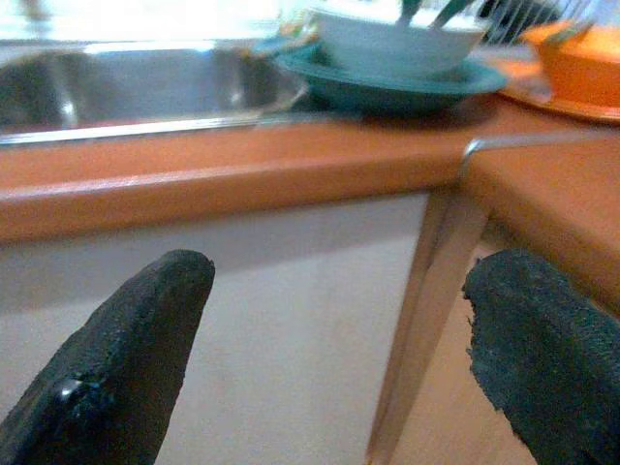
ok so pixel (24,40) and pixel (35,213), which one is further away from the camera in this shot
pixel (24,40)
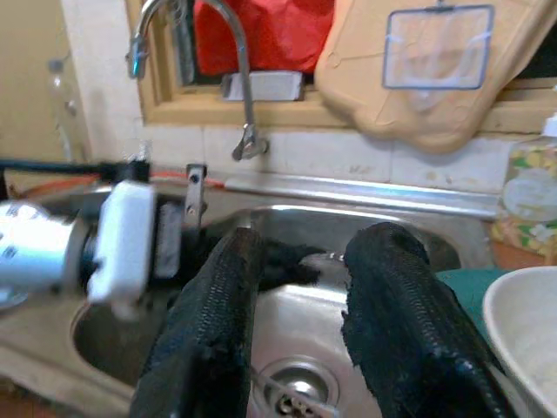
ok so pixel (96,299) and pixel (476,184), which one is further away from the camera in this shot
pixel (476,184)
